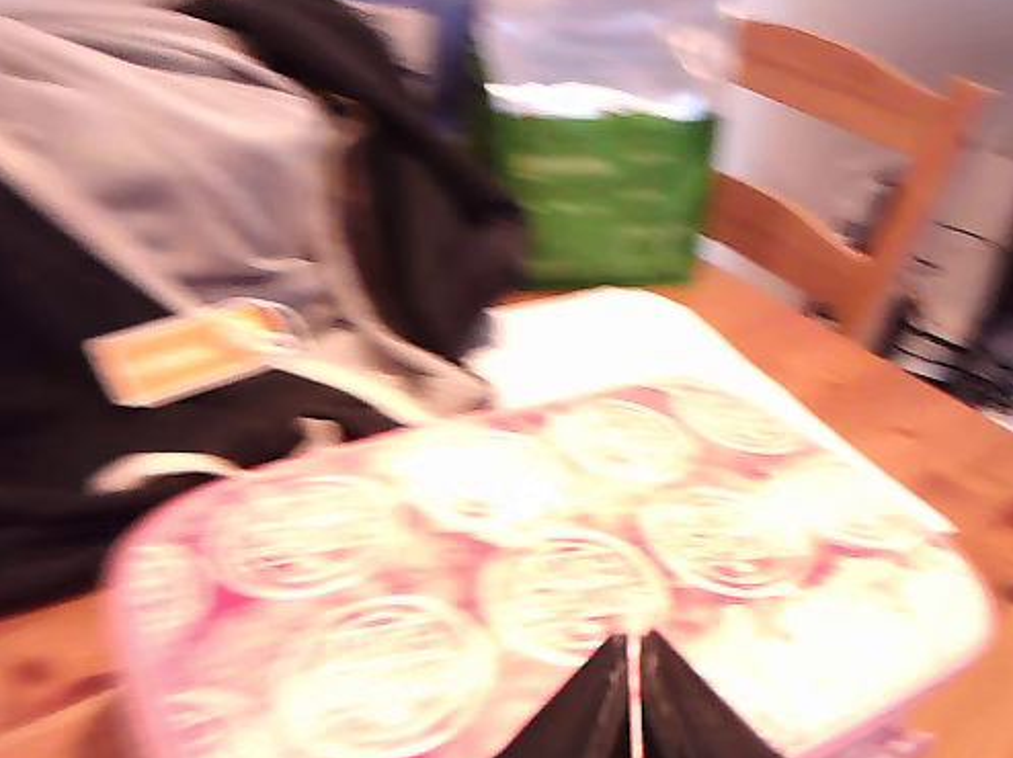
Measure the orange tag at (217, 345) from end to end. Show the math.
Physical span ~ 10.1 cm
Edges: (99, 380), (286, 325)
Apparent span = sqrt((286 - 99)**2 + (380 - 325)**2) = 195 px
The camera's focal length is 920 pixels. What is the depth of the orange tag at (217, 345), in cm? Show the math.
Depth = focal length * physical span / apparent span = 920 * 10.1 / 195 = 47.7 cm
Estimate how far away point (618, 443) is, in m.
0.355
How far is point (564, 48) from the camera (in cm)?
60.4
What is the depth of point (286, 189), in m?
0.514
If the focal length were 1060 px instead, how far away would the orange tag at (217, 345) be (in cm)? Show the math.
Depth = focal length * physical span / apparent span = 1060 * 10.1 / 195 = 54.9 cm
